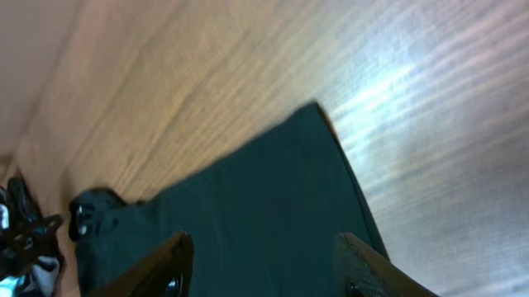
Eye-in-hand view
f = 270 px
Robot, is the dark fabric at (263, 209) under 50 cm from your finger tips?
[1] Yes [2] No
[1] Yes

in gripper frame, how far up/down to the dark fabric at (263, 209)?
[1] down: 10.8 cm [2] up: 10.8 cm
[1] down: 10.8 cm

